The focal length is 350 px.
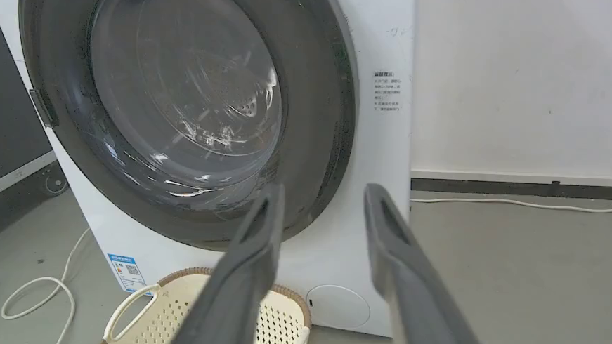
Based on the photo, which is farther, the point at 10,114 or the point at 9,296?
the point at 10,114

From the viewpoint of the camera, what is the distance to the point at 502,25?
0.786 m

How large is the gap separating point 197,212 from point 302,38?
12.01 inches

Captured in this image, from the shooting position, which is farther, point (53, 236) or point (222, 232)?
point (53, 236)

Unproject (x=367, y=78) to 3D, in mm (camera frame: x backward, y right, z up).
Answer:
(-395, 71, 108)

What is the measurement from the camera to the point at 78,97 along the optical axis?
51.9cm

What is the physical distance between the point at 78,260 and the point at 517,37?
126.7 centimetres

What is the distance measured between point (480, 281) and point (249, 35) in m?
0.671

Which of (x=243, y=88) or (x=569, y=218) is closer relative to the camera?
(x=243, y=88)

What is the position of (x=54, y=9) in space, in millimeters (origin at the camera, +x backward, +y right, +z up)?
(-451, -333, 215)

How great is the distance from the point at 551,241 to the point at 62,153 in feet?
3.467

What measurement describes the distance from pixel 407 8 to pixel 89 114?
0.480 m

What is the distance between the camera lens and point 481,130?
2.963 ft

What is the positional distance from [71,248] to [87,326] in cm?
36.4

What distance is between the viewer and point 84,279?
875 millimetres

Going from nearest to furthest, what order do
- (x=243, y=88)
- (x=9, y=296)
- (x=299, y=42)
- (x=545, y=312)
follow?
1. (x=299, y=42)
2. (x=243, y=88)
3. (x=545, y=312)
4. (x=9, y=296)

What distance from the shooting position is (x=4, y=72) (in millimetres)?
1065

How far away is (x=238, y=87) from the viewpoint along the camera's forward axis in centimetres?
48.5

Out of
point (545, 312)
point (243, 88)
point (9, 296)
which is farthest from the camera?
point (9, 296)

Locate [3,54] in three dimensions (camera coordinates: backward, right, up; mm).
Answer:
(-1052, -936, 365)

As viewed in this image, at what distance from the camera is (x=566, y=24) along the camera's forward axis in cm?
74.8

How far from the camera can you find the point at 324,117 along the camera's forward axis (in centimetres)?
38.8

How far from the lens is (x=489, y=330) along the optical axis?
2.040 feet
